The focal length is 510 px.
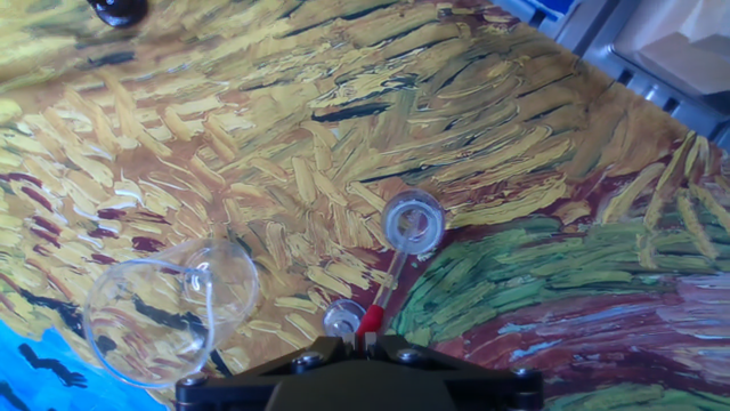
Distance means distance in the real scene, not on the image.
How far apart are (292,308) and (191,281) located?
0.292ft

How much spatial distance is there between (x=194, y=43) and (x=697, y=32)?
35.2 cm

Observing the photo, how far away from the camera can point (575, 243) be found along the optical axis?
40.2 centimetres

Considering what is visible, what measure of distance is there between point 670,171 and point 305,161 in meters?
0.281

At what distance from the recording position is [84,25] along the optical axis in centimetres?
42.3

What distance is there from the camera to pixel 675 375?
0.402 metres

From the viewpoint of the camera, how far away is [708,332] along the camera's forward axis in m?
0.397

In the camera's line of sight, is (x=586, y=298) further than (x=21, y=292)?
No

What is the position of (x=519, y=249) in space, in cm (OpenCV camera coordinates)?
(11.9, 3.8, 40.7)

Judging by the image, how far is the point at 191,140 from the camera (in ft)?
1.391

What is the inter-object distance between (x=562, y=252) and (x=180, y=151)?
31.8 centimetres

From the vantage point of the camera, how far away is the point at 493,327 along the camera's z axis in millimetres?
413

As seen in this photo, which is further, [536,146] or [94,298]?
[94,298]

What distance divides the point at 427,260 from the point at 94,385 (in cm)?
31.0

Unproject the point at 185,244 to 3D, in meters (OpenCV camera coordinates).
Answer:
(-0.153, 0.037, 0.432)

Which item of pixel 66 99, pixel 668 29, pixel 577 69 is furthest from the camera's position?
pixel 66 99

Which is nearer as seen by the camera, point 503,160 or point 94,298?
point 503,160

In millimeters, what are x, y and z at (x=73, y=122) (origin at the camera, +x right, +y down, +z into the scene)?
(-246, -65, 432)

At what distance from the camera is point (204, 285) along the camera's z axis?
17.05 inches

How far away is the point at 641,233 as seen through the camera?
397mm

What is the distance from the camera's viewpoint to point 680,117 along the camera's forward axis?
387 millimetres

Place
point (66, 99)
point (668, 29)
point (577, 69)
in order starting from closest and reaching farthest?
point (668, 29)
point (577, 69)
point (66, 99)

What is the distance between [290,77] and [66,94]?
189 mm
